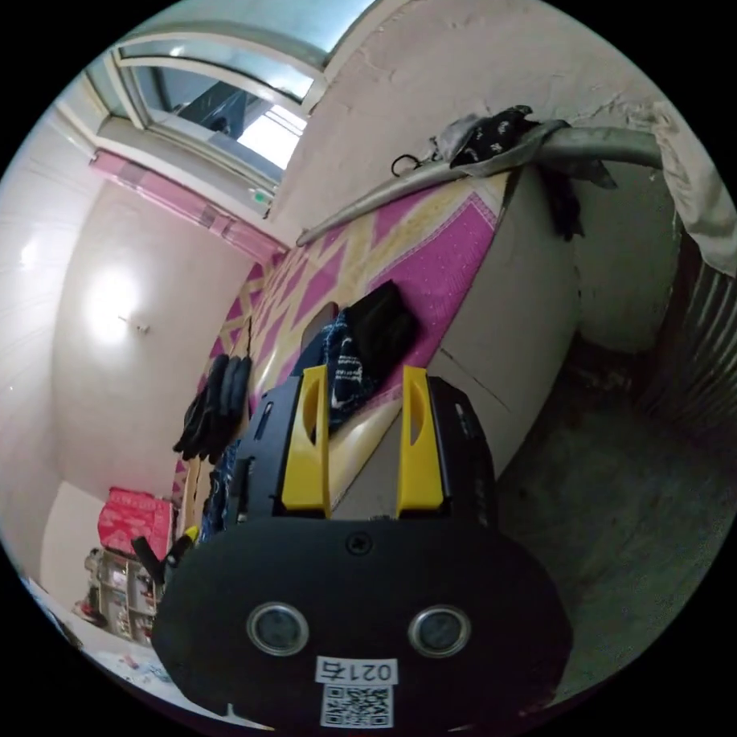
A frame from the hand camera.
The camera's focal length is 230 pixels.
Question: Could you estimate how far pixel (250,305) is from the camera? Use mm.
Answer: 2058 mm

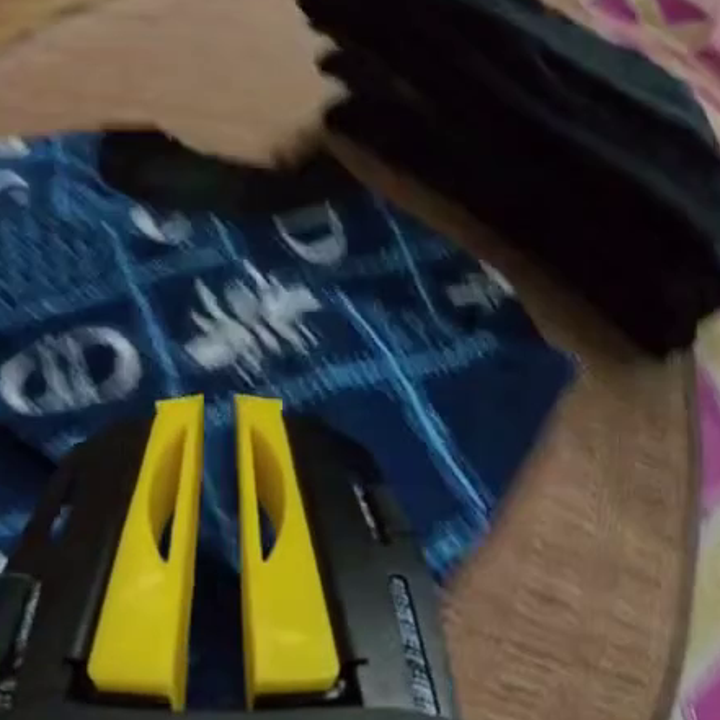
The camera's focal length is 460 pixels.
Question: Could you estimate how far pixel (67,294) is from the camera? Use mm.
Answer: 250 mm

